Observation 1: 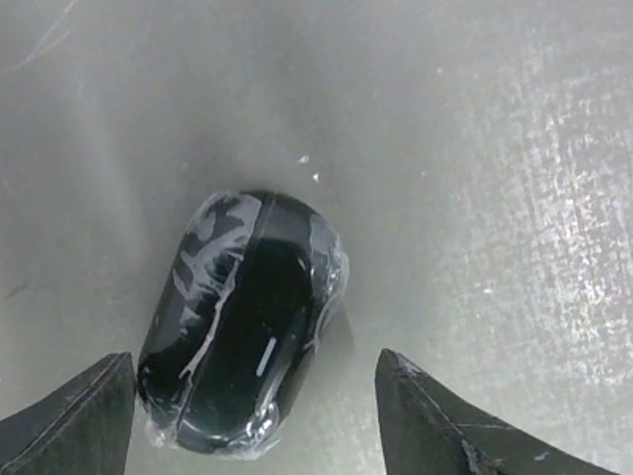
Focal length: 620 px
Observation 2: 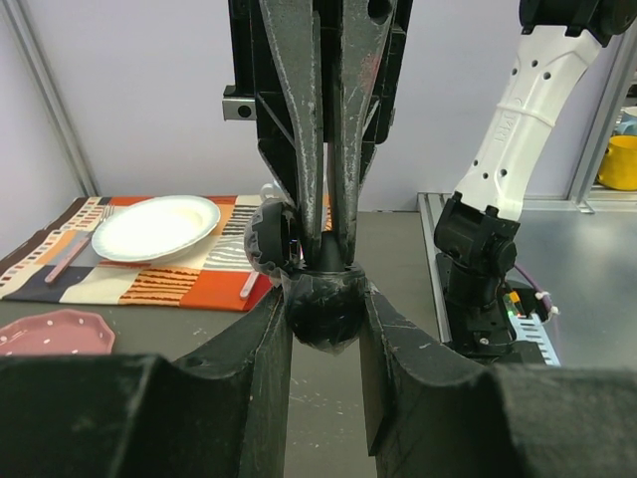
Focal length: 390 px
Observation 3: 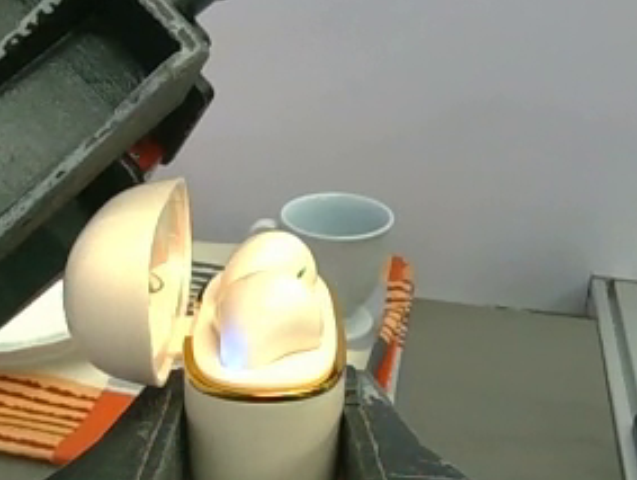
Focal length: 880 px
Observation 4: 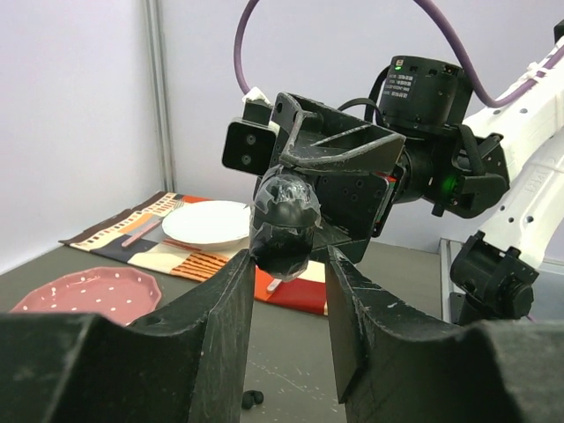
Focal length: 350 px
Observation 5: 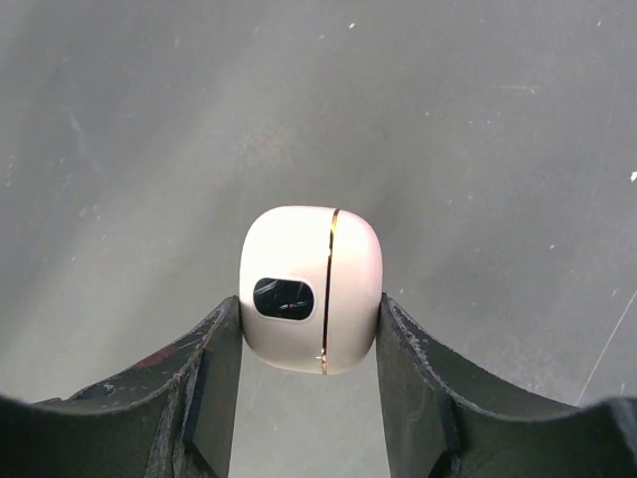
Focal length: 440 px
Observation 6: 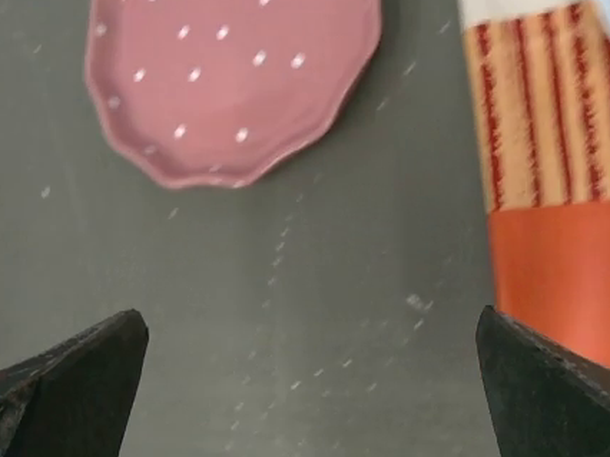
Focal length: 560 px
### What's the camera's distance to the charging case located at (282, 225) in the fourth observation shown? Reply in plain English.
By my estimate, the charging case located at (282, 225) in the fourth observation shown is 0.121 m from the camera.

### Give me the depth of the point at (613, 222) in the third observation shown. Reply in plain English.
The distance from the camera to the point at (613, 222) in the third observation shown is 0.791 m.

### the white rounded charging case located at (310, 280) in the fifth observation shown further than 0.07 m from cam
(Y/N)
Y.

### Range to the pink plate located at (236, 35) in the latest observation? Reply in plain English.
The distance between the lens and the pink plate located at (236, 35) in the latest observation is 0.332 m.

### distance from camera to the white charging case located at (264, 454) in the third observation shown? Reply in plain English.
In camera coordinates, the white charging case located at (264, 454) in the third observation shown has a depth of 0.113 m.

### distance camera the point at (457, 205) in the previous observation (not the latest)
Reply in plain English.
The scene depth at the point at (457, 205) in the previous observation (not the latest) is 0.236 m.

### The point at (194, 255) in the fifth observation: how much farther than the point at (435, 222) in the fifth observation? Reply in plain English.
The distance from the camera to the point at (194, 255) in the fifth observation minus the distance to the point at (435, 222) in the fifth observation comes out to 0.037 m.

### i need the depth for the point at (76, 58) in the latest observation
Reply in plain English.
The distance from the camera to the point at (76, 58) in the latest observation comes out to 0.399 m.

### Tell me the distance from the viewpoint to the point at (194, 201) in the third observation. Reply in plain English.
The z-distance from the camera to the point at (194, 201) in the third observation is 0.825 m.

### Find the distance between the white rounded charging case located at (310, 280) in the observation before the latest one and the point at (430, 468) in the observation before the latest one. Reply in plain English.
A string stretched from the white rounded charging case located at (310, 280) in the observation before the latest one to the point at (430, 468) in the observation before the latest one would measure 0.063 m.

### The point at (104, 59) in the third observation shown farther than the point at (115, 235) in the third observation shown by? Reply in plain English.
From the camera, the point at (104, 59) in the third observation shown is more distant than the point at (115, 235) in the third observation shown by 0.036 m.

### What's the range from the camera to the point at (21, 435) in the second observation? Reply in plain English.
The camera sees the point at (21, 435) in the second observation at a depth of 0.030 m.

